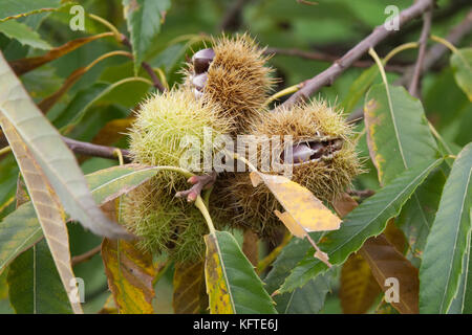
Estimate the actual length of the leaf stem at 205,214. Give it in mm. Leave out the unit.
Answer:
22
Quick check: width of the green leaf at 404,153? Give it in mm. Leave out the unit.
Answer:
42
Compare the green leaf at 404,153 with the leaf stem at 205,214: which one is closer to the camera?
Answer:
leaf stem
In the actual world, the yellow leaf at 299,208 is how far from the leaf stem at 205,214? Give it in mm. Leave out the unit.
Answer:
60
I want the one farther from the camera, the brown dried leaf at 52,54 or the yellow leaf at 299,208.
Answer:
brown dried leaf
